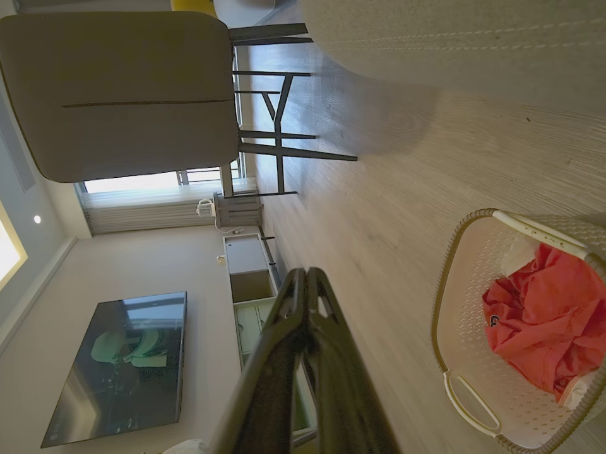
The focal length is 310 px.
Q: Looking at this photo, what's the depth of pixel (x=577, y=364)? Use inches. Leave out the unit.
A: 14.5
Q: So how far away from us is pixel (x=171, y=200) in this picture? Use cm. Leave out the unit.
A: 345.1
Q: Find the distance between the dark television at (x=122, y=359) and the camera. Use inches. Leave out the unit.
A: 88.8
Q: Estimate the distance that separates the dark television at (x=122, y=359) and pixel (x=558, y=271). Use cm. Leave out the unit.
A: 264.7
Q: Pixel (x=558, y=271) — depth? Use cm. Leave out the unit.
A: 39.5
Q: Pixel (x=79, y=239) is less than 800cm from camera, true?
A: yes
